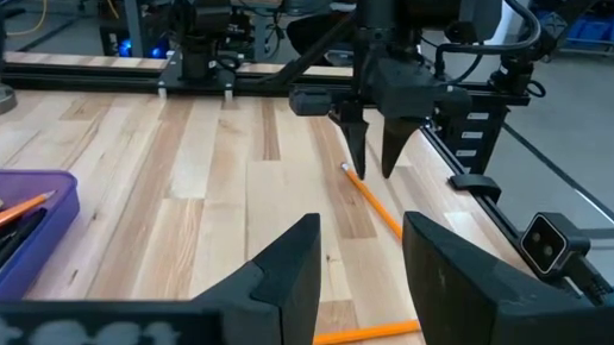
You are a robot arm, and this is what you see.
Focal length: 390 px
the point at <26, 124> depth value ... 0.54 metres
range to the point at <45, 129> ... 0.53 metres
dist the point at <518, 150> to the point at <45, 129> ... 2.61 metres
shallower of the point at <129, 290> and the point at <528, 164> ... the point at <129, 290>
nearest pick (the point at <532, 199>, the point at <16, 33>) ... the point at <532, 199>
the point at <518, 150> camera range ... 2.46 metres
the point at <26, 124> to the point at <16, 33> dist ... 3.62 metres
